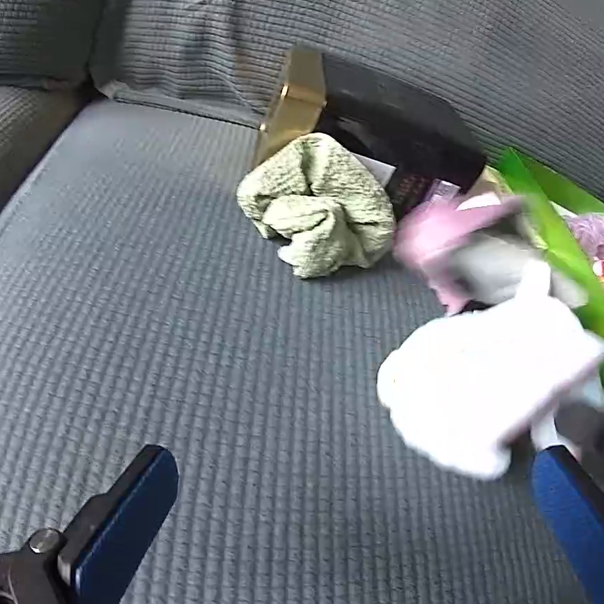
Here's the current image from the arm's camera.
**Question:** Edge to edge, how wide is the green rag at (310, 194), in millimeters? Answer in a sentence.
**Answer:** For the green rag at (310, 194), the width is 96 millimeters.

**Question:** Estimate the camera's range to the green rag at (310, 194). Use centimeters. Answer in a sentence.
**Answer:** Looking through the camera, the green rag at (310, 194) is about 26.4 centimeters away.

